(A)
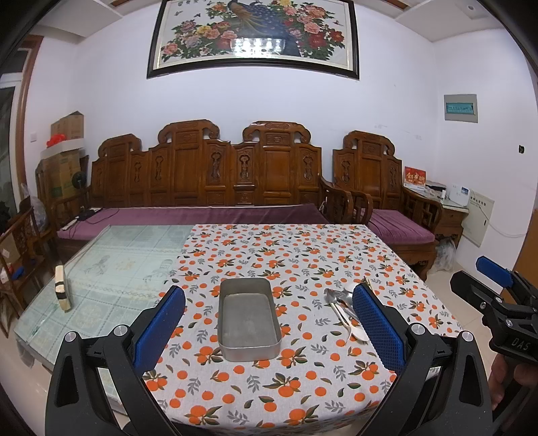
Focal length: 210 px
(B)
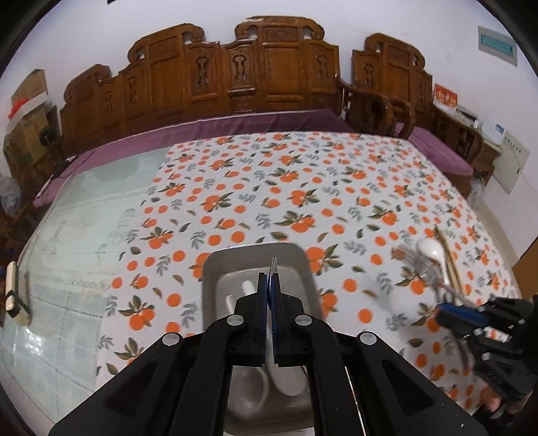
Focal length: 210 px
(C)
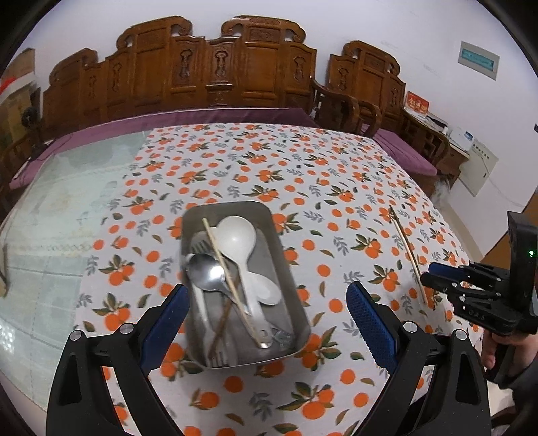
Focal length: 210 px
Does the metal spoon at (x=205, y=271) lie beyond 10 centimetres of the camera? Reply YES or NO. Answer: YES.
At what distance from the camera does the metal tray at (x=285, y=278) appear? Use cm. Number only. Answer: 24.7
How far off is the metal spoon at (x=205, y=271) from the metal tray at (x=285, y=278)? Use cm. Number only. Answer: 9.7
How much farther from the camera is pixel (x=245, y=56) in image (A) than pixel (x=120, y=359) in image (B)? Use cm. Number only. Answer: 103.3
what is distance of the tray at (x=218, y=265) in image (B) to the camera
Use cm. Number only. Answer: 25.5
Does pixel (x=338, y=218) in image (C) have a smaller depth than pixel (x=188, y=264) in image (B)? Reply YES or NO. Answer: NO.
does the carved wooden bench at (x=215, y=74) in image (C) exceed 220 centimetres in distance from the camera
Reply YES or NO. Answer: NO.
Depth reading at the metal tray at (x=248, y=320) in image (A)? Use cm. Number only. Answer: 44.4
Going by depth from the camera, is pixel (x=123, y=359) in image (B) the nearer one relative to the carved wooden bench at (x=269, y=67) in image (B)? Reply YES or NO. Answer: YES.
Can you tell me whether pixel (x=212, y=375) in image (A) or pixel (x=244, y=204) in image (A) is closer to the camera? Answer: pixel (x=212, y=375) in image (A)
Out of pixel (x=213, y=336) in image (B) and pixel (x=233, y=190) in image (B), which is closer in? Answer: pixel (x=213, y=336) in image (B)
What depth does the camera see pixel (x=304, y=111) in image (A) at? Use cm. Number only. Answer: 143.8
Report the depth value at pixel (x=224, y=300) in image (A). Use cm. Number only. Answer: 50.0
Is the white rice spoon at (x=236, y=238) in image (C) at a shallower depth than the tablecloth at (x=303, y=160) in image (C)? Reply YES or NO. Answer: YES.
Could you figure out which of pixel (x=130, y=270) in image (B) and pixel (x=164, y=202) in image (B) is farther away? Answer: pixel (x=164, y=202) in image (B)
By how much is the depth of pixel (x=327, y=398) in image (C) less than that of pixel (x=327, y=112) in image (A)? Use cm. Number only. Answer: 126.9
